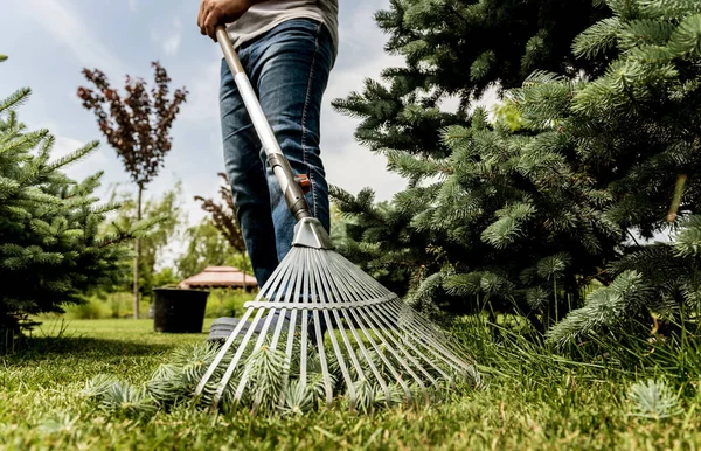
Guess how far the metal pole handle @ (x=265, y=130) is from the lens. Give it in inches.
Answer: 66.2 inches or so.
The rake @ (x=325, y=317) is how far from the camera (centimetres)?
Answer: Looks like 129.2 centimetres.
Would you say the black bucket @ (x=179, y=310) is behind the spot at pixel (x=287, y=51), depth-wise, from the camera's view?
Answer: yes
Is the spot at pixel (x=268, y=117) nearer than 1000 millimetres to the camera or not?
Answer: no
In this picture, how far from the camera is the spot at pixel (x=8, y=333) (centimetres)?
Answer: About 234.5 centimetres from the camera.
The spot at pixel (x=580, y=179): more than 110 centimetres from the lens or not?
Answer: yes
